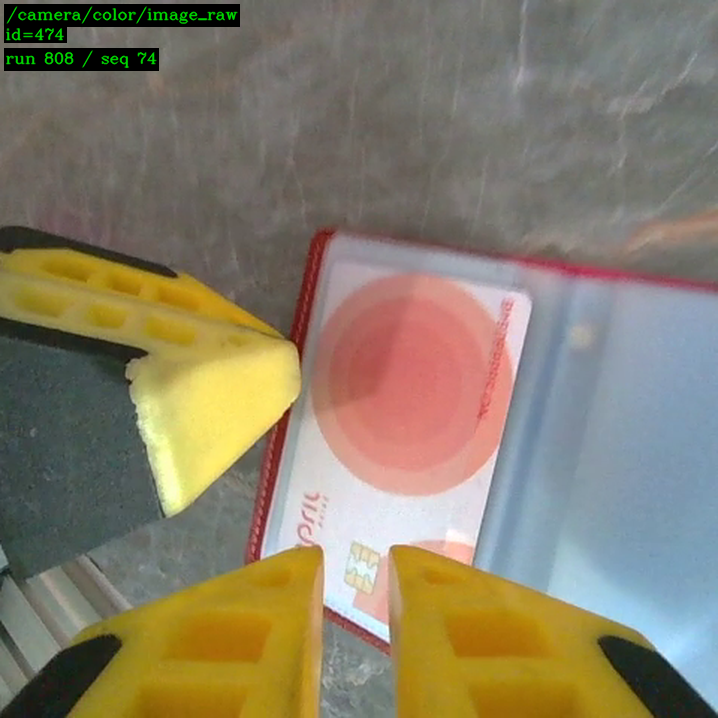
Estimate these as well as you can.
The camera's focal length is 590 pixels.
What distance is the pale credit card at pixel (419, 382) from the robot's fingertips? Around 2.3 in.
